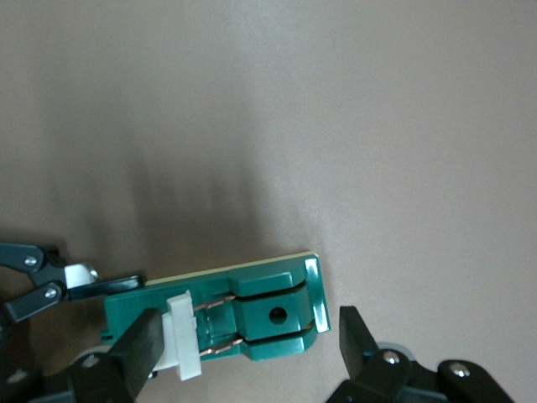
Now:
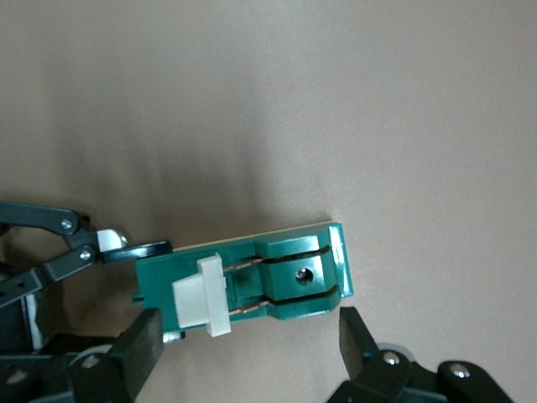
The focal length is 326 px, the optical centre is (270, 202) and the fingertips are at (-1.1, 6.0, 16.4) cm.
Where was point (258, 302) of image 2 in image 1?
[231, 341]
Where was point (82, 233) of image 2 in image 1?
[49, 269]
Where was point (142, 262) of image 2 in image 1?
[111, 298]
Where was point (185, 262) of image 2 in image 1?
[157, 298]
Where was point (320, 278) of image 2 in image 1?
[294, 316]
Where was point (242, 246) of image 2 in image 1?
[216, 281]
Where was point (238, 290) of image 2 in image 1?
[211, 328]
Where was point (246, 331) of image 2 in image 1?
[221, 367]
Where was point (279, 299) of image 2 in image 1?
[252, 339]
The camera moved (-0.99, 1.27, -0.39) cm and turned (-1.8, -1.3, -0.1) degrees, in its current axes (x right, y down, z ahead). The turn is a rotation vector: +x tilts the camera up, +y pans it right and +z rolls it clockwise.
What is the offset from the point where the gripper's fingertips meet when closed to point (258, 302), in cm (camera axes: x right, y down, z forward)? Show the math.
Same point in image 1: (231, 341)
Lens distortion: small
With the camera's turn undone = (231, 341) rotated by (1.8, 1.3, 0.1) degrees = (239, 329)
Disparity in y = 329 - 302 = 27 px
Pixels from centre = 329 - 202 = 127 px
Depth = (focal length * move down - pixels from centre * move ahead) / disparity = (326 * 1.27 - 127 * (-0.39)) / 27 = (414.02 - (-49.53)) / 27 = 463.55 / 27 = 17.2 cm
Right of the camera = (x - centre x) * depth / focal length = (258 - 270) * 17.2 / 326 = -0.6 cm
Down from the camera = (y - centre y) * depth / focal length = (302 - 202) * 17.2 / 326 = 5.3 cm
From the fingertips = (right, down, depth) - fingertips = (-0.6, 5.3, 17.2) - (-1.1, 6.0, 16.4) = (0.5, -0.7, 0.8) cm
If I closed now, would that point be between the fingertips? maybe
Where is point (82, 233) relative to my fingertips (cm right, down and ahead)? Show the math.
Same point in image 1: (49, 269)
Lens distortion: small
With the camera's turn undone = (49, 269) rotated by (1.8, 1.3, 0.1) degrees = (61, 257)
Disparity in y = 257 - 233 = 24 px
Pixels from centre = 257 - 202 = 55 px
Depth = (focal length * move down - pixels from centre * move ahead) / disparity = (326 * 1.27 - 55 * (-0.39)) / 24 = (414.02 - (-21.45)) / 24 = 435.47 / 24 = 18.1 cm
Right of the camera ~ -10.6 cm
Down from the camera ~ 1.7 cm
From the fingertips = (right, down, depth) - fingertips = (-10.6, 1.7, 18.1) - (-1.1, 6.0, 16.4) = (-9.5, -4.3, 1.7) cm
If I closed now, would that point be between the fingertips? no
